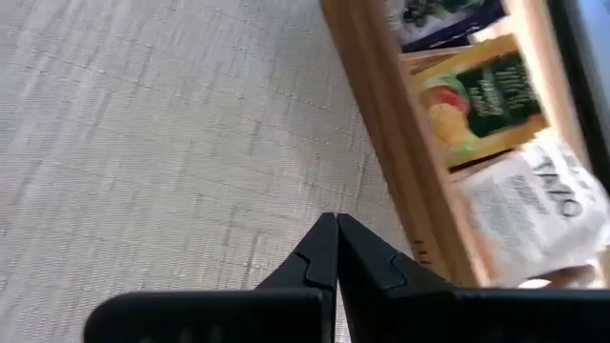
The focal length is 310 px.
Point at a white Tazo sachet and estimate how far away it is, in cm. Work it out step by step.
Pixel: (537, 196)
Edge pixels: (519, 150), (559, 267)
Size in the image = √((559 - 519)² + (267 - 150)²) = 124 px
Actual size ≈ 7.0 cm
Depth = focal length × actual size / size in the image = 310 × 7.0 / 124 = 17.5 cm
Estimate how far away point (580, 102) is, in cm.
32.3
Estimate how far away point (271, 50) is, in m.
0.212
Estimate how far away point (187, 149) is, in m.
0.178
